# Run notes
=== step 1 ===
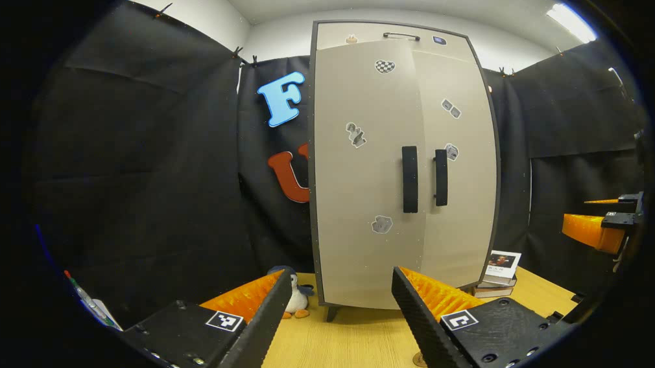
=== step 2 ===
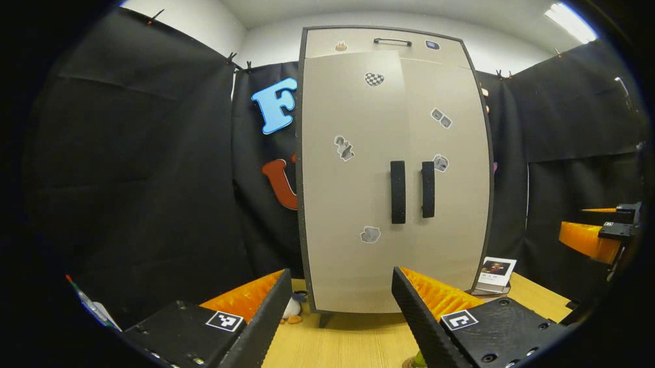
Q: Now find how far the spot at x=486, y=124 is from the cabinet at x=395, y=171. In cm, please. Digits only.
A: 30.1
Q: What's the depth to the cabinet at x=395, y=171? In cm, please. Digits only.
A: 42.3
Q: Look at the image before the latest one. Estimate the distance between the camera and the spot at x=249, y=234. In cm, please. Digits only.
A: 113.1
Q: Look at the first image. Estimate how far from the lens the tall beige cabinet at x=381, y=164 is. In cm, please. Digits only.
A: 42.5
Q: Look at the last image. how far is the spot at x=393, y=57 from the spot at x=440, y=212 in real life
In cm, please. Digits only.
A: 44.0
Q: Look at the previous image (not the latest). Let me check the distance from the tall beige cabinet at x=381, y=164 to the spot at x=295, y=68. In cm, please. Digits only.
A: 94.0
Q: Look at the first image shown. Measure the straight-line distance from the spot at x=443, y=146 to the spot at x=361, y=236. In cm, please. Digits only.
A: 29.2
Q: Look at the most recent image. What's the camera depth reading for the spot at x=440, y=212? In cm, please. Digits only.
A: 43.4
